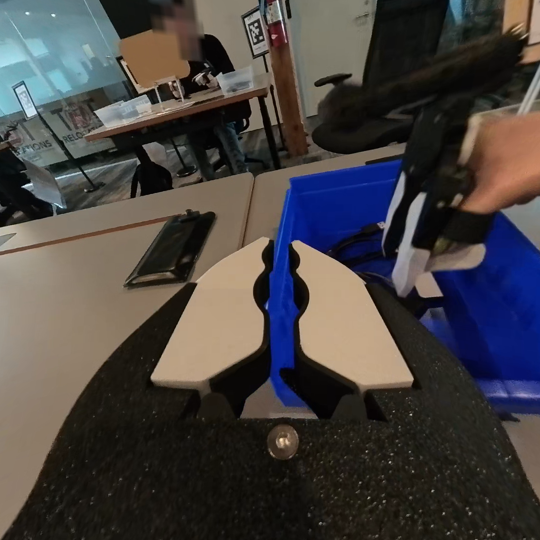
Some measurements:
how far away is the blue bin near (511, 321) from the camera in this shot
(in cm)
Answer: Estimated at 21.5 cm.
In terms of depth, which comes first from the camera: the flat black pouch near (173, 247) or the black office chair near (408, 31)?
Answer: Pretty sure it's the flat black pouch.
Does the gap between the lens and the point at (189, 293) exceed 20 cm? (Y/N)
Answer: N
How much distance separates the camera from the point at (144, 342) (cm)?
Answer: Somewhere near 7.5 cm.
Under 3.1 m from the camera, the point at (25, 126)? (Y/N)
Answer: N
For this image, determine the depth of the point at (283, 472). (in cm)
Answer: Depth: 4.6 cm.
